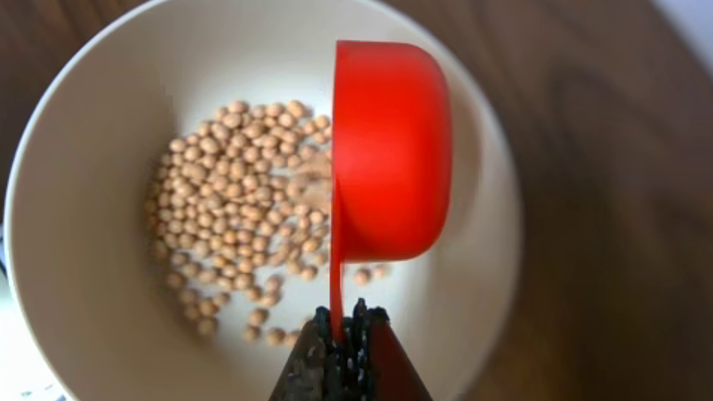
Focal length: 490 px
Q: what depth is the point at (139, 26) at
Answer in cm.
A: 15.9
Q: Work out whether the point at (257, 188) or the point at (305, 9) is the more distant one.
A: point at (257, 188)
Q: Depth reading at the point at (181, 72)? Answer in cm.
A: 18.8
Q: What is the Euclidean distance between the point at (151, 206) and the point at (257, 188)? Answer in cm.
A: 4.6
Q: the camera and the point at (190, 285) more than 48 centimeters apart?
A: No.
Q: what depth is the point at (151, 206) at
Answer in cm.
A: 20.4
